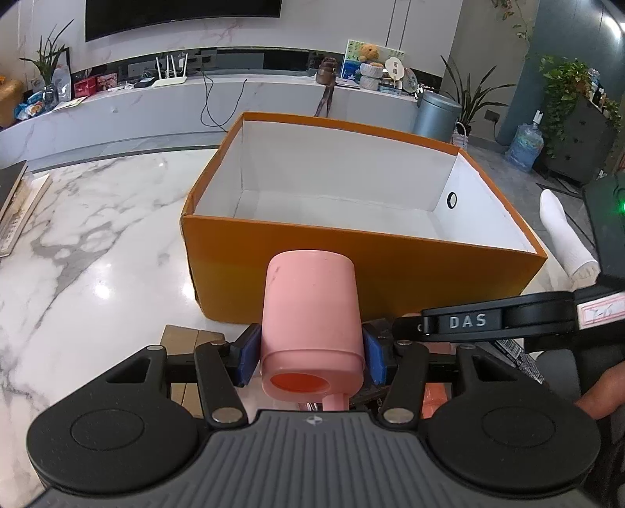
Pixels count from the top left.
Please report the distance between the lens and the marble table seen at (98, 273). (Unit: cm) ~26.1 cm
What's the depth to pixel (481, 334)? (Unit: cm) ~12.5 cm
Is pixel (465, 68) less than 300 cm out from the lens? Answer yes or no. yes
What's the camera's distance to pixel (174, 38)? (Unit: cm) ~120.4 cm
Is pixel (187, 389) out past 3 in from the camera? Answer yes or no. yes
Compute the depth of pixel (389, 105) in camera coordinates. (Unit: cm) ~155.4 cm
